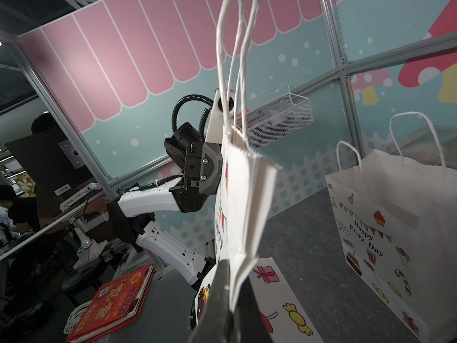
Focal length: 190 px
Q1. From the fingertips, how far forward (along the gripper axis) is the bag at column 405, row 236? (in mm) A rough figure will do. Number only.
A1. 151

Q2. Is the bag at column 405, row 236 left or right of the robot hand?
A2. right

